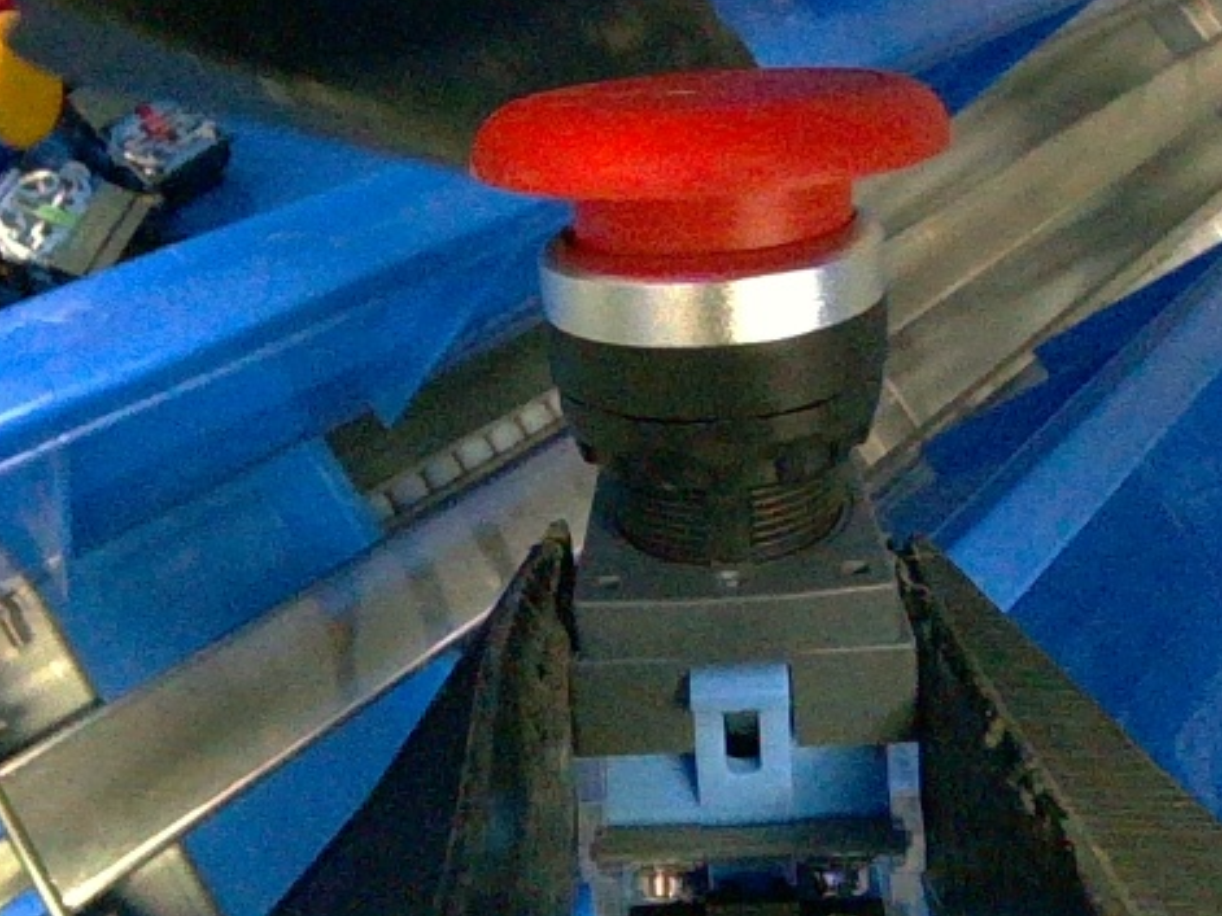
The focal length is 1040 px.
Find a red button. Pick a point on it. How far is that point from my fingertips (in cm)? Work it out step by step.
Where the fingertips would meet: pixel (726, 576), depth ≈ 10.0 cm
Red button: pixel (686, 162), depth ≈ 7.4 cm
Ahead = object depth - fingertip depth = 7.4 - 10.0 = -2.6 cm
Right of the fingertips ≈ -0.5 cm
Down from the fingertips ≈ -3.6 cm
Distance = sqrt(ahead^2 + right^2 + down^2) = sqrt((-2.6)^2 + (-0.5)^2 + (-3.6)^2) = 4.5 cm
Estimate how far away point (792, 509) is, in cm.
8.7
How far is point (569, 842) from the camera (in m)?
0.08
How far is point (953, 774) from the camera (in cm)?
7.7
